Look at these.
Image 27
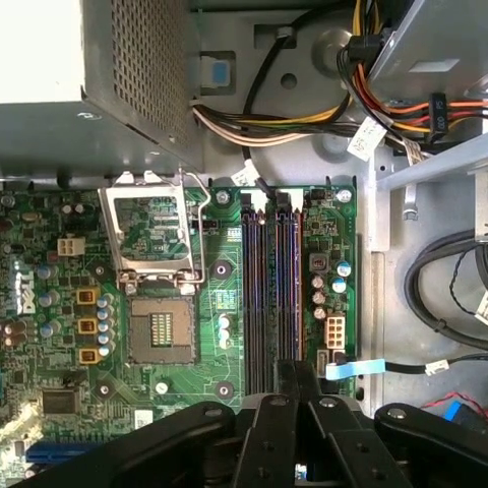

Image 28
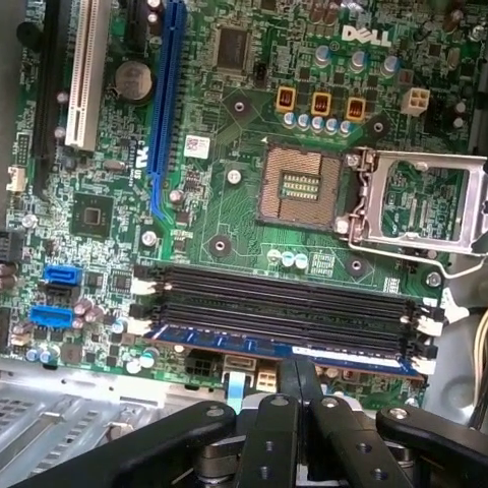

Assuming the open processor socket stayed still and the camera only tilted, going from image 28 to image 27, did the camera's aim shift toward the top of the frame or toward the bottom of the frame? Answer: Toward the top of the frame.
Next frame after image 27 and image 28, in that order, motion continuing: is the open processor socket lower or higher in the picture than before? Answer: Higher.
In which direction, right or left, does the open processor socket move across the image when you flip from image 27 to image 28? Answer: Right.
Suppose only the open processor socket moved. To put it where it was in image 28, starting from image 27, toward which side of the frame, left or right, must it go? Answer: Right.
